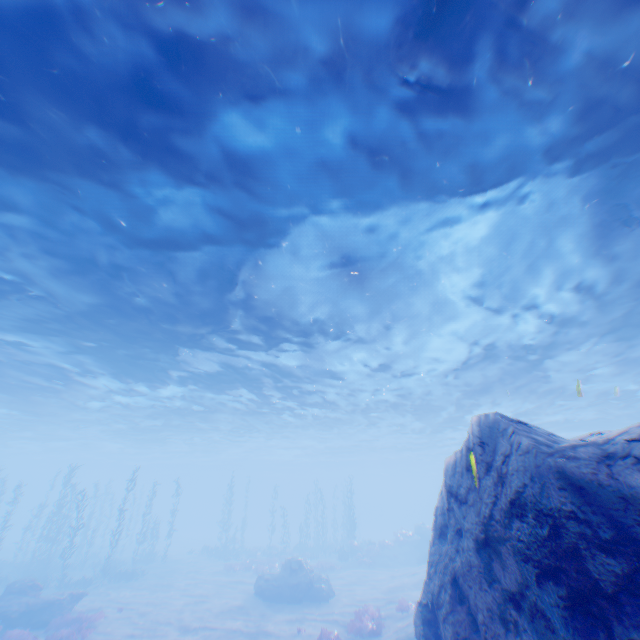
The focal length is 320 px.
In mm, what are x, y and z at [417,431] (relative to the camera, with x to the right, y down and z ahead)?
(11369, 13001, 37312)

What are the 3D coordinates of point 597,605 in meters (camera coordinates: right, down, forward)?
(3.08, 3.17, 3.55)

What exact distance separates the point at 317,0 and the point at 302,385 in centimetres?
2028

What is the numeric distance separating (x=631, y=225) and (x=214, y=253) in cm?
1285

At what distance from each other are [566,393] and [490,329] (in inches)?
567

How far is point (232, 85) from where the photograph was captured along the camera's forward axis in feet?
21.0

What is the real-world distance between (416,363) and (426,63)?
15.5 m

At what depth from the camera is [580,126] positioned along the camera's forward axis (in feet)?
23.0

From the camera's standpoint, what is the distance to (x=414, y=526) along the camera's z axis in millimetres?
35719

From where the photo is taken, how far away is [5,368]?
2048cm

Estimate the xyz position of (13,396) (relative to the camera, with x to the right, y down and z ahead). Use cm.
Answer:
(-2501, 624, 2611)

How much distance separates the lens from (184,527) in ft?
241

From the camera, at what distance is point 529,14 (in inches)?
213

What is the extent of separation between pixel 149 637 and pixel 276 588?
26.9ft

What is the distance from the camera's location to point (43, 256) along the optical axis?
11.0 metres

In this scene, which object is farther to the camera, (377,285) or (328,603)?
(328,603)

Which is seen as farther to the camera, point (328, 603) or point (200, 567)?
point (200, 567)

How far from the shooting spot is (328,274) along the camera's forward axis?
11.7 m

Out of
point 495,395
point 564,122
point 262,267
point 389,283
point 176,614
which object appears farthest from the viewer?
point 495,395

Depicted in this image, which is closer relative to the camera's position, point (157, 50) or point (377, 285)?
point (157, 50)

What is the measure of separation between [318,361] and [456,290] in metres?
9.17

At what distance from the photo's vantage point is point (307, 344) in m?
16.9

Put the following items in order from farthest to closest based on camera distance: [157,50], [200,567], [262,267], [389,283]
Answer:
[200,567] → [389,283] → [262,267] → [157,50]
